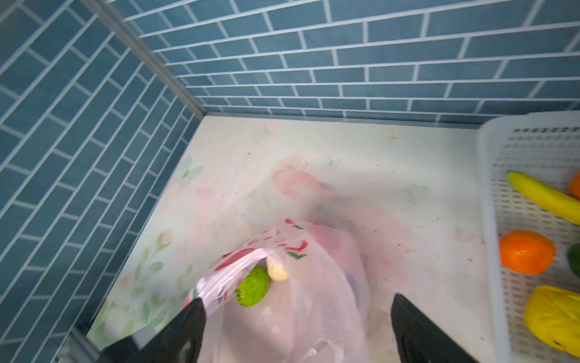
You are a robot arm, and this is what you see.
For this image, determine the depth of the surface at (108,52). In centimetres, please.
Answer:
53.5 centimetres
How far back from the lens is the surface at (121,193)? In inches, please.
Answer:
24.2 inches
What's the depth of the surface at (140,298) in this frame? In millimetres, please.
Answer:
539 millimetres
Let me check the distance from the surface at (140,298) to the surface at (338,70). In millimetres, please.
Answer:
725 millimetres
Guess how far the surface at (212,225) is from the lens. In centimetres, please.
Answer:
55.4 centimetres
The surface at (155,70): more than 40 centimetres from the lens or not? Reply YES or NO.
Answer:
YES
